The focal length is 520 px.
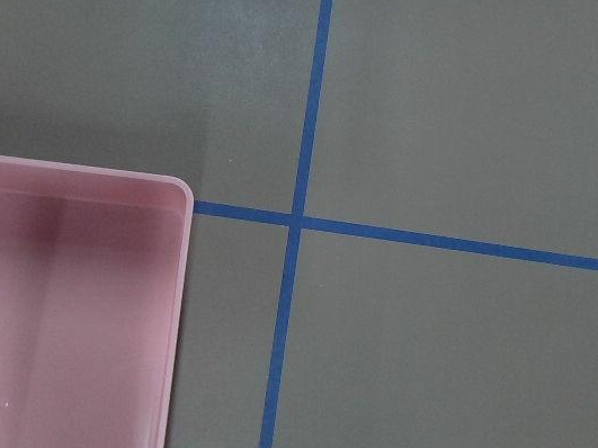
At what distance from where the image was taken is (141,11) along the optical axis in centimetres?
41.9

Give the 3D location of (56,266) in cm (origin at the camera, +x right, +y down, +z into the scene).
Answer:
(-18.2, 3.2, 39.6)

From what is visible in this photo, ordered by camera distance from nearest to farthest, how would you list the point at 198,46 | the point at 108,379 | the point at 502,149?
the point at 108,379
the point at 198,46
the point at 502,149

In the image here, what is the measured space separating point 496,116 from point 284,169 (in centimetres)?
19.7

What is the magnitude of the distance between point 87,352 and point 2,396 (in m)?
0.065

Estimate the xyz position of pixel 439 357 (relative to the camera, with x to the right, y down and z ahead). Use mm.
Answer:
(118, 112, 437)

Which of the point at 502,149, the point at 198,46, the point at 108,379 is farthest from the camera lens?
the point at 502,149

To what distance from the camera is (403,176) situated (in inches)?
17.42

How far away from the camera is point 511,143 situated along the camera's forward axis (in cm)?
45.8

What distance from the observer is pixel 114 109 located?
16.19 inches

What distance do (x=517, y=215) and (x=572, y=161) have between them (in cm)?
7.5

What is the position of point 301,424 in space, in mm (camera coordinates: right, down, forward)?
(2, 159, 417)

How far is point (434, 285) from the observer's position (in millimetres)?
440

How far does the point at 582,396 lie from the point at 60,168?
17.83 inches

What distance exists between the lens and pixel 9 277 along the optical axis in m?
0.391

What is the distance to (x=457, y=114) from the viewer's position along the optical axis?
45.3 cm

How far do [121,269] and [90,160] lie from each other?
8.8cm

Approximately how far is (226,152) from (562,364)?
34.1cm

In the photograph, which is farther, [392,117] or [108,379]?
[392,117]

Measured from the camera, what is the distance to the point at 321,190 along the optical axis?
1.416ft

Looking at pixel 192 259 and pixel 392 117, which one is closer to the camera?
pixel 192 259

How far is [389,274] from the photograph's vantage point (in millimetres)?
435

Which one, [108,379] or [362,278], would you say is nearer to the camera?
[108,379]
